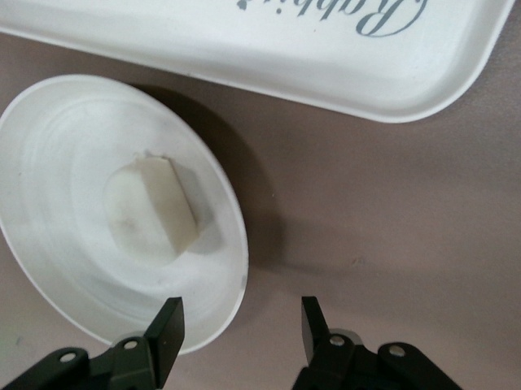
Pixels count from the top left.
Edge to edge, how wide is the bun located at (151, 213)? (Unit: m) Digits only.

0.048

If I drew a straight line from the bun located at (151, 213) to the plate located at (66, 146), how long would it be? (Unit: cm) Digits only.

9.4

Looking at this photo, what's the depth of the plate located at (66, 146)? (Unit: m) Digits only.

0.219

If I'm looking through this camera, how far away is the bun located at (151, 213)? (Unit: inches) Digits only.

7.2

